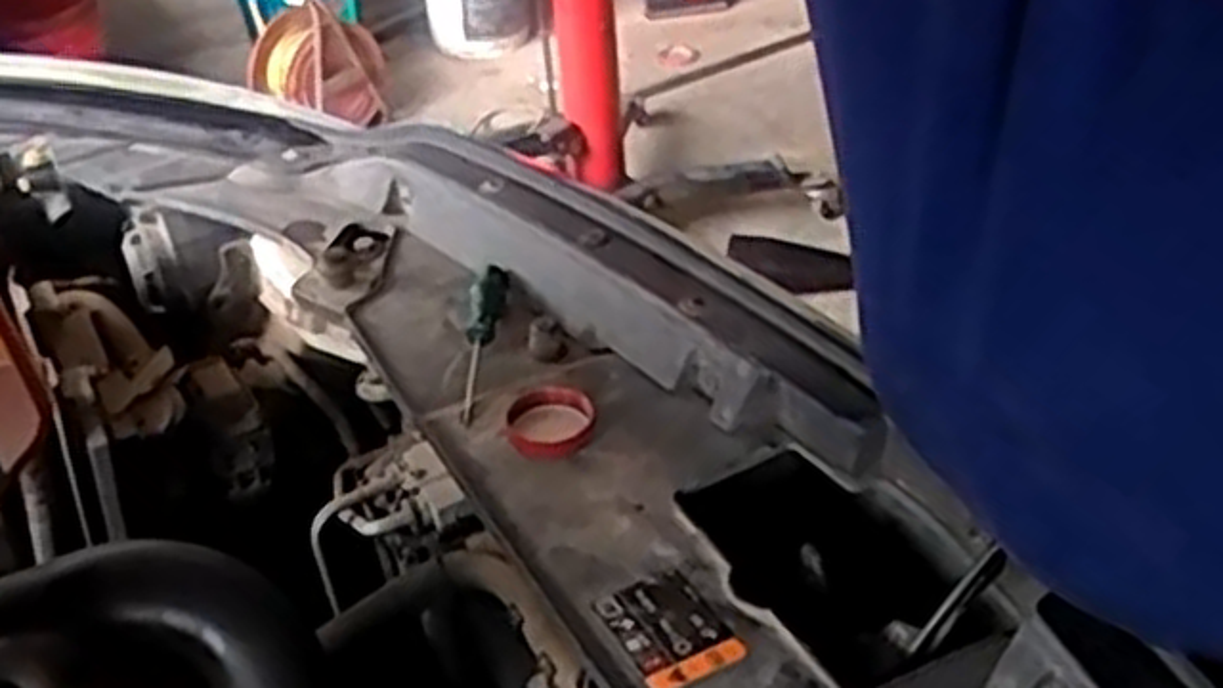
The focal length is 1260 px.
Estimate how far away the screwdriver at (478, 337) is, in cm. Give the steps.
Edges: (494, 265), (461, 421)
True size parallel to the image plane ~ 9.0 cm
Apparent size = sqrt((494 - 461)**2 + (421 - 265)**2) = 159 px
Distance from the camera = focal length * true size / apparent size = 1260 * 9.0 / 159 = 71.3 cm
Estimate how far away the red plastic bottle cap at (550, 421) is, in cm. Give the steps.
Edges: (505, 421), (595, 421)
True size parallel to the image plane ~ 4.6 cm
Apparent size = 595 - 505 = 90 px
Distance from the camera = focal length * true size / apparent size = 1260 * 4.6 / 90 = 64.4 cm
